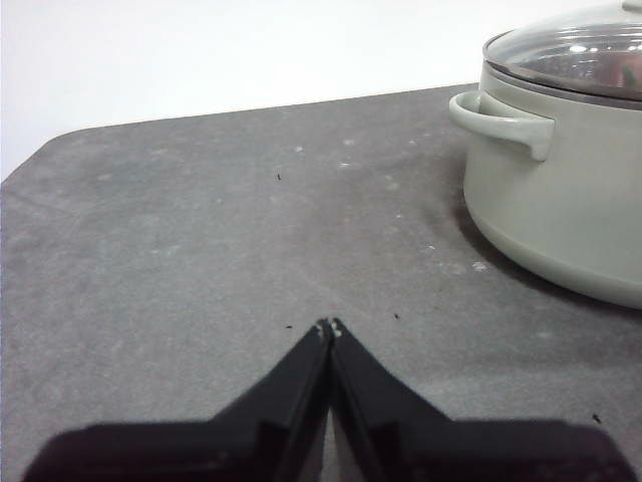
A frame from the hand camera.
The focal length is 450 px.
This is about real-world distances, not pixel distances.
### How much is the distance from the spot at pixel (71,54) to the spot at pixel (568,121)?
That's roughly 28.2 in.

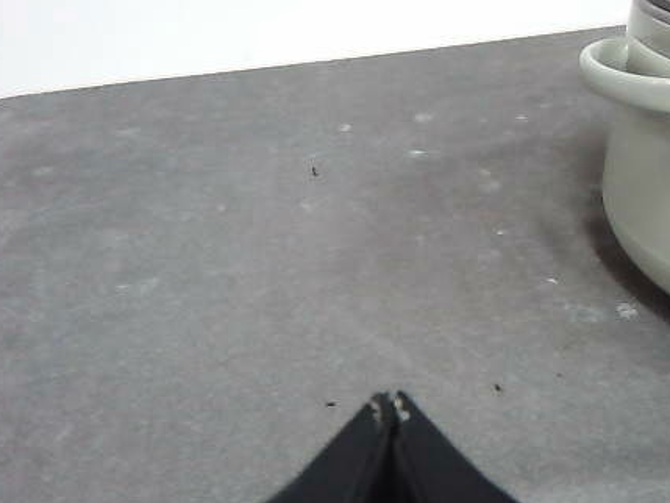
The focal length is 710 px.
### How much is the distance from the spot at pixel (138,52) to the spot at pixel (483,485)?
That's roughly 29.6 in.

